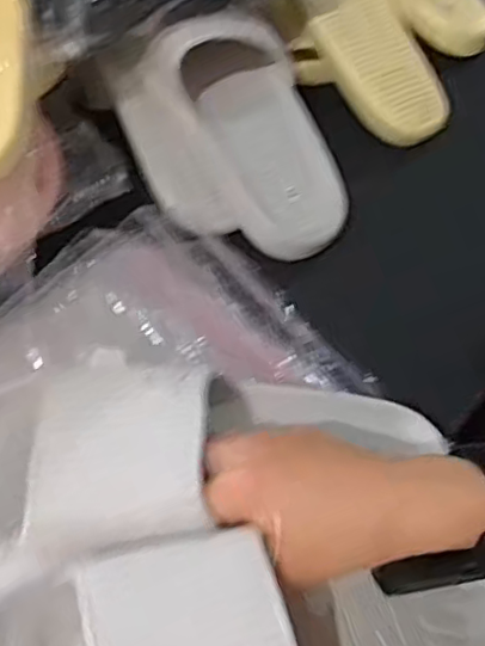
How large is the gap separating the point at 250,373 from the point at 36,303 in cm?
14.8

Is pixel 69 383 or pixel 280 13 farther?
pixel 280 13

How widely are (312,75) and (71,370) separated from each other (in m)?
0.352

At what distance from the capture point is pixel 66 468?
0.352 m

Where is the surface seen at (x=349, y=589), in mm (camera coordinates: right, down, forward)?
(54, 136, 373)

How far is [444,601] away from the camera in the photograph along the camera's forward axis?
1.278 ft

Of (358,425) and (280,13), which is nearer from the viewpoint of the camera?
(358,425)

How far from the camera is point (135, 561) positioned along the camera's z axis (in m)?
0.342

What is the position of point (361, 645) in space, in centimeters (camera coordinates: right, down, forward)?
(5.9, 16.1, 36.4)

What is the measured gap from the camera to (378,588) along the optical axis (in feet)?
1.238

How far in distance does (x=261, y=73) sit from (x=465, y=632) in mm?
410

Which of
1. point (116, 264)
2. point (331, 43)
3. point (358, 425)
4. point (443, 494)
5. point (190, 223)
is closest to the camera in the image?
point (443, 494)

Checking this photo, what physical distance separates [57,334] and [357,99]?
34.0cm

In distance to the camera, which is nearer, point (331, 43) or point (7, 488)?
point (7, 488)

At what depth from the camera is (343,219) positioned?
0.578 meters

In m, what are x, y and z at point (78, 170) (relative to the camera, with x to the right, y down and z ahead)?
(-0.121, -0.112, 0.529)

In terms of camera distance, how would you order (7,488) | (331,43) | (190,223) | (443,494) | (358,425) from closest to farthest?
1. (443,494)
2. (7,488)
3. (358,425)
4. (190,223)
5. (331,43)

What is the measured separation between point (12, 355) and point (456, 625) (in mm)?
302

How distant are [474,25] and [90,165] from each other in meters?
0.410

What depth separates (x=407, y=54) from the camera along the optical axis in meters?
0.668

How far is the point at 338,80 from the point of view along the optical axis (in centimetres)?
64.1

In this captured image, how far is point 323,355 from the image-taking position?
50.0 centimetres

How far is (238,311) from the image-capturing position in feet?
1.656
